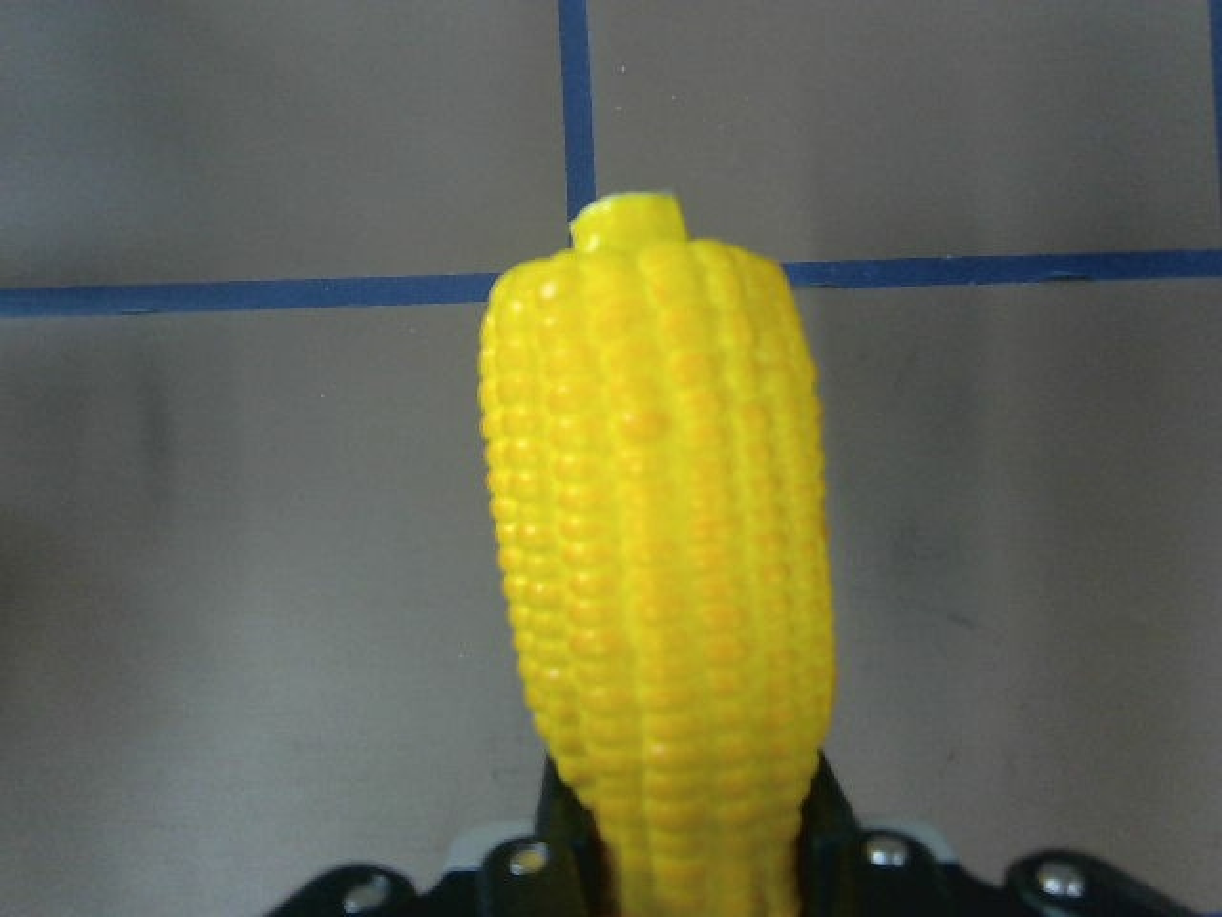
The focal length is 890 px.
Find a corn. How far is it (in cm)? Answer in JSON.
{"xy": [652, 405], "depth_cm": 11.6}
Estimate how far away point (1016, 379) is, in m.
0.310
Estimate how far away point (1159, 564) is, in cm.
31.1
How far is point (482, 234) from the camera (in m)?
0.307
